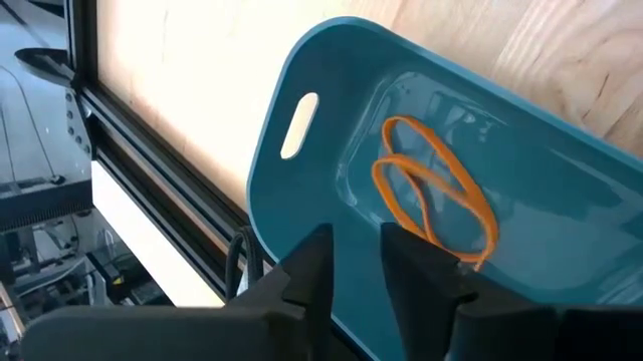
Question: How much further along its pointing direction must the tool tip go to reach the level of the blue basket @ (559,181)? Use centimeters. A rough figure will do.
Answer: 2 cm

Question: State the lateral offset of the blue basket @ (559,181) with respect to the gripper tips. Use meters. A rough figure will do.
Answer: 0.08 m to the right

